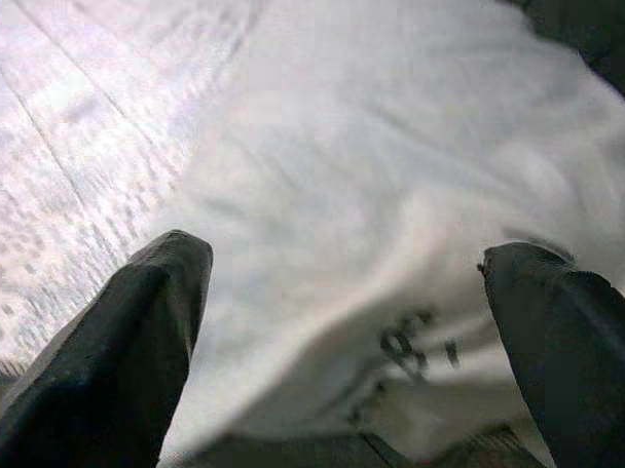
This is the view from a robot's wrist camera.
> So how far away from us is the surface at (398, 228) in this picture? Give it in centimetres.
Approximately 18.2 cm
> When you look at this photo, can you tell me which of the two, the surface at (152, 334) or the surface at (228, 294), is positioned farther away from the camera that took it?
The surface at (228, 294)
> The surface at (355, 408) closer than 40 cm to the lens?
Yep
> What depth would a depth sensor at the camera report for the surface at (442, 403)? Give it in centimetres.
Approximately 19.1 cm
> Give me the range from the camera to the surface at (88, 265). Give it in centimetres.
Approximately 36.2 cm
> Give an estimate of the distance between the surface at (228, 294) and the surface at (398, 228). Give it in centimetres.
Approximately 8.2 cm
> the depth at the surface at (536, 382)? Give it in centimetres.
Approximately 8.2 cm
